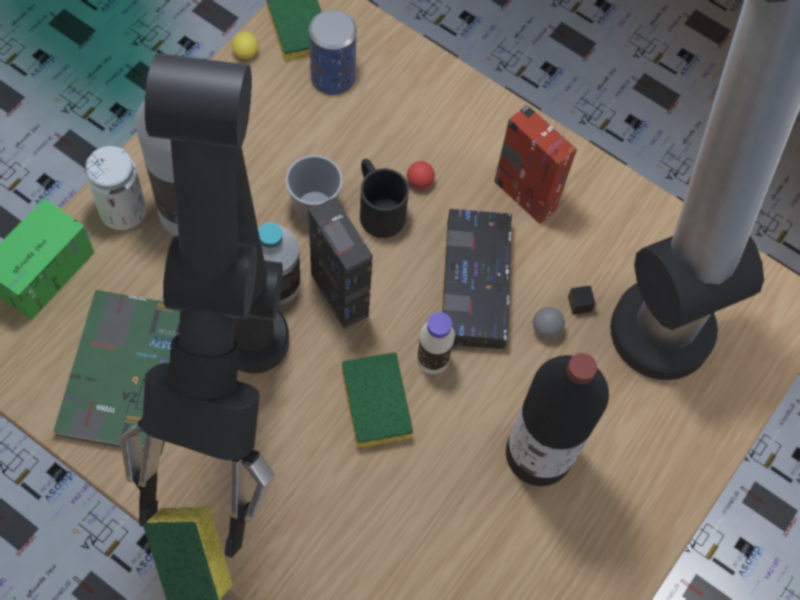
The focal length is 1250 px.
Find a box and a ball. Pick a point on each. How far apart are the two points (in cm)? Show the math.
Box: at (534, 163), depth ≈ 165.1 cm
Ball: at (548, 322), depth ≈ 164.8 cm
Offset across the image ≈ 21.1 cm
Depth offset = 165.1 - 164.8 = 0.3 cm
Total distance = √(offset across the image² + depth offset²) = √(21.1² + 0.3²) = 21.1 cm
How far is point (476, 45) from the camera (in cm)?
292.8
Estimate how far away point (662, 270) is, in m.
1.474
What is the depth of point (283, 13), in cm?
184.9
